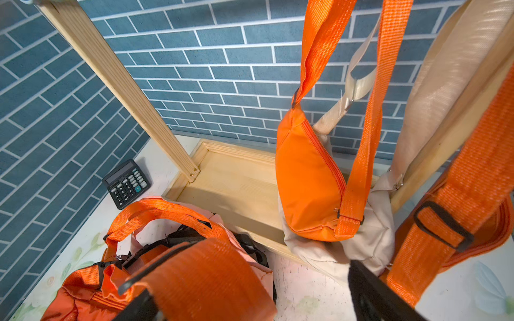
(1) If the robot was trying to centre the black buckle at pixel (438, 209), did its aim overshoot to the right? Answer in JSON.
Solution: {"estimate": "no"}
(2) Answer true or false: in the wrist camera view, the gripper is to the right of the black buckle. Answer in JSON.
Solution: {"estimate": "false"}
